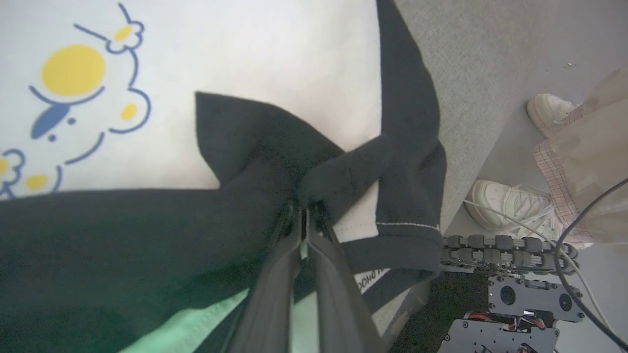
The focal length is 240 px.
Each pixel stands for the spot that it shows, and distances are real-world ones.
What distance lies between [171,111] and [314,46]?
0.078 m

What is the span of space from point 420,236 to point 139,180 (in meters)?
0.125

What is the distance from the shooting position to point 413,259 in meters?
0.110

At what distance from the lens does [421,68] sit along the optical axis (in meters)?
0.146

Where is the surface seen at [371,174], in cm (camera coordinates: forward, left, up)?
(11.7, -2.8, -0.1)

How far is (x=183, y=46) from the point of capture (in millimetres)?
109

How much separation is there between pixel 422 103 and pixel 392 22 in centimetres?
5.3

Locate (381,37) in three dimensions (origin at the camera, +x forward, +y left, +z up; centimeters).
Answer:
(14.2, -4.1, 7.9)

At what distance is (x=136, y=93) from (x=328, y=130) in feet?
0.289

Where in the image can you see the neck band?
[369,281]

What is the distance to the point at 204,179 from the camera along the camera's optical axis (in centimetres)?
10.2

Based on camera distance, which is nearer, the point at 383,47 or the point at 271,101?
the point at 271,101

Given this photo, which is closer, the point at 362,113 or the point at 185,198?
the point at 185,198

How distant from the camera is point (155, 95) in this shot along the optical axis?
0.337 ft

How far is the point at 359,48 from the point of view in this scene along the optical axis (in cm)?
13.7

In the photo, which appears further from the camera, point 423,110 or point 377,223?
point 423,110

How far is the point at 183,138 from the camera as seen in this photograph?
0.337ft

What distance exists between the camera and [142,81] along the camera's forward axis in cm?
10.3
